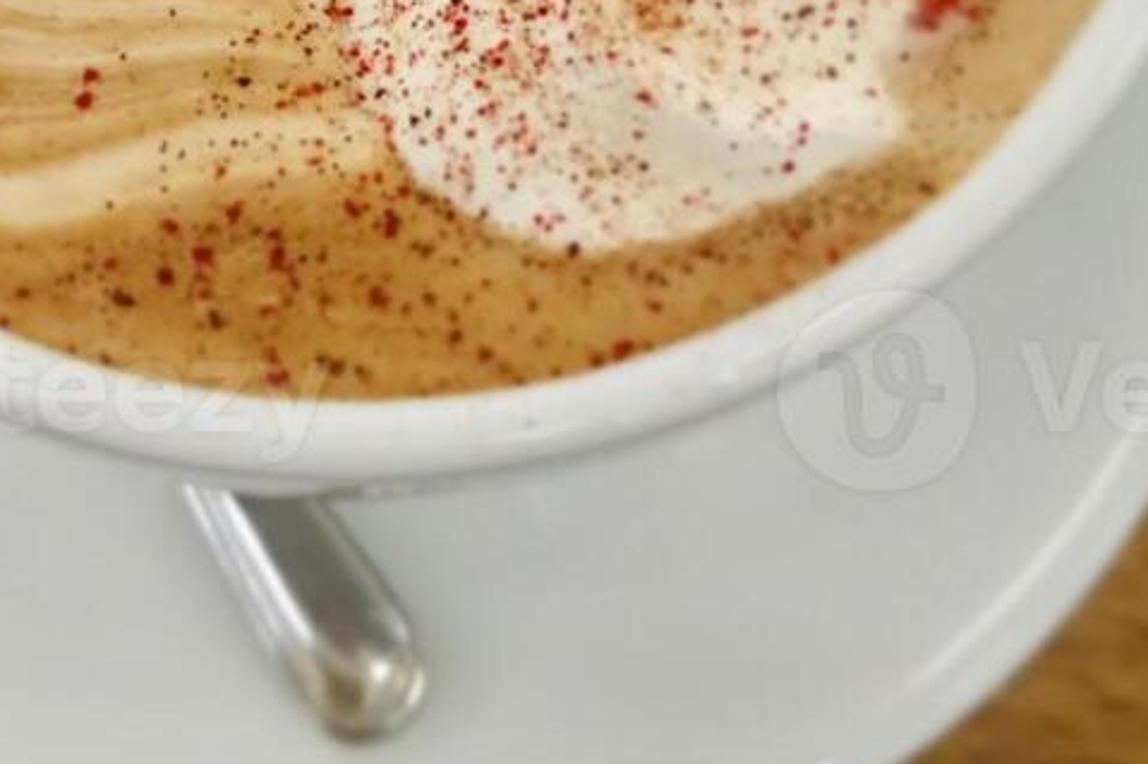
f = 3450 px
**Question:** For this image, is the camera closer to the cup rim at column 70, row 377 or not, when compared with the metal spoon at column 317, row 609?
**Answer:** Yes

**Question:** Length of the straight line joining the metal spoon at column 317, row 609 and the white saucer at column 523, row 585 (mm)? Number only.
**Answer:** 17

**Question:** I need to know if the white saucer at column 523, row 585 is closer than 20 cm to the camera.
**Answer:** No

